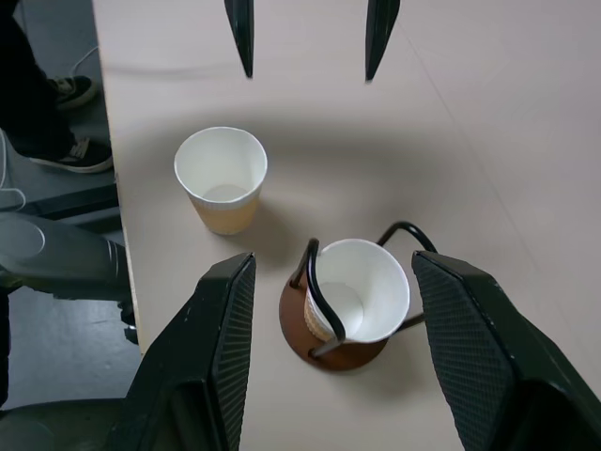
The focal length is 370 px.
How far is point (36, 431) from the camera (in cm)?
38.3
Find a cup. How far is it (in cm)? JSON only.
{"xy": [220, 164], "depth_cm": 34.4}
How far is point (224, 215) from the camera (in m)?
0.312
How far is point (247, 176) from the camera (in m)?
0.351
